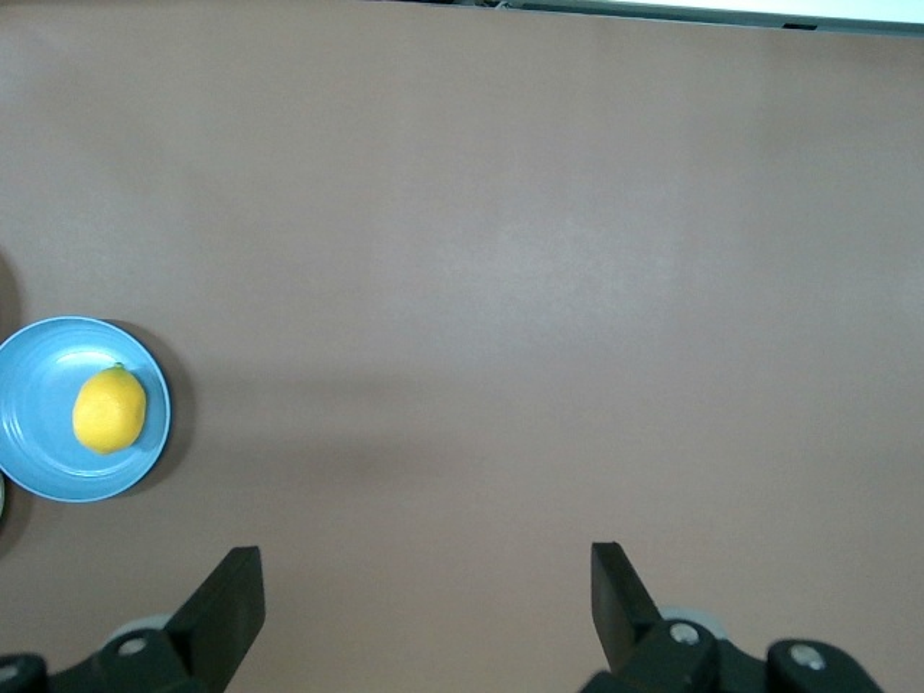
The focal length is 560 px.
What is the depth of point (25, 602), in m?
0.621
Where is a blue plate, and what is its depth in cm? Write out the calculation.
Location: (52, 354)
Edges: (85, 318), (85, 501)
Apparent span = 501 − 318 = 183 px
True span ≈ 19.7 cm
Depth = focal length × true span ÷ apparent span = 560 × 19.7 ÷ 183 = 60.3 cm
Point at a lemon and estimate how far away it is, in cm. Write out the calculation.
Location: (107, 417)
Edges: (92, 377), (126, 447)
Apparent span = √((126 − 92)² + (447 − 377)²) = 78 px
True span ≈ 7.8 cm
Depth = focal length × true span ÷ apparent span = 560 × 7.8 ÷ 78 = 56.0 cm
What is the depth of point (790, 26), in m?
0.612
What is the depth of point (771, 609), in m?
0.643
